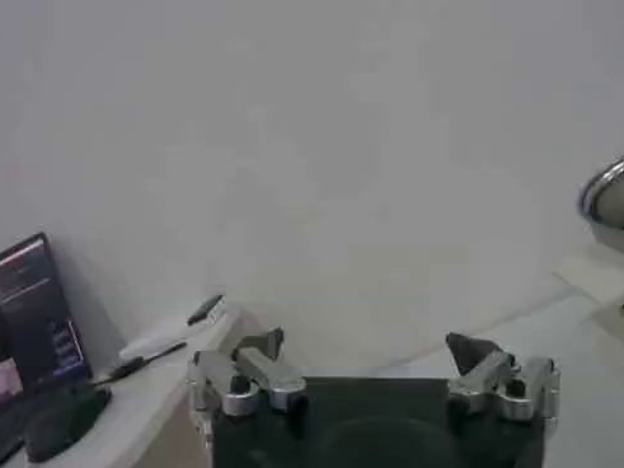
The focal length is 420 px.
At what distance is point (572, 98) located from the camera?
549mm

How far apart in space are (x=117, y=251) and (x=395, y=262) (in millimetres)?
481

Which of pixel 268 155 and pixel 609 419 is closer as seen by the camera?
pixel 609 419

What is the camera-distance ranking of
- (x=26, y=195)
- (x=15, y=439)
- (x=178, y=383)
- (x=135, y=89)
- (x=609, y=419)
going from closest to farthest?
1. (x=609, y=419)
2. (x=178, y=383)
3. (x=15, y=439)
4. (x=135, y=89)
5. (x=26, y=195)

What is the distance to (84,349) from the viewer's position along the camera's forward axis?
2.440ft

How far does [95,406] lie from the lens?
0.538 meters

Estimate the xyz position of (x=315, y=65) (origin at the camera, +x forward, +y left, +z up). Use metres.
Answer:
(0.619, -0.007, 0.247)

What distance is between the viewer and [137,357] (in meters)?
0.663

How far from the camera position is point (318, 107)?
630mm

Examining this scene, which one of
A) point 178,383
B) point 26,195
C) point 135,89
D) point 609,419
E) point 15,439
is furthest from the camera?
point 26,195

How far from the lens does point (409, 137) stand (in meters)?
0.608

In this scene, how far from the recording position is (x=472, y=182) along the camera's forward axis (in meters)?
0.600

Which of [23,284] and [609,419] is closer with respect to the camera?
[609,419]

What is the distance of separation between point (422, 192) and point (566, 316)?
269 millimetres

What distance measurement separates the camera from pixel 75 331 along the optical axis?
2.448 ft

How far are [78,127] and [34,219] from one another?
19.0 centimetres

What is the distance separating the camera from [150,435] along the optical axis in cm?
42.7

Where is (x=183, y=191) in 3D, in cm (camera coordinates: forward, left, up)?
(70.9, 20.8, 7.0)

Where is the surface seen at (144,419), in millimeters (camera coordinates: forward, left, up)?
(454, 175, -195)

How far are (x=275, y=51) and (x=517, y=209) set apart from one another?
0.427 m

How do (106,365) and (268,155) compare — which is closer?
(268,155)

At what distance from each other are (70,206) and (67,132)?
12.5 centimetres

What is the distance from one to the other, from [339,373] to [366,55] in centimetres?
50.1
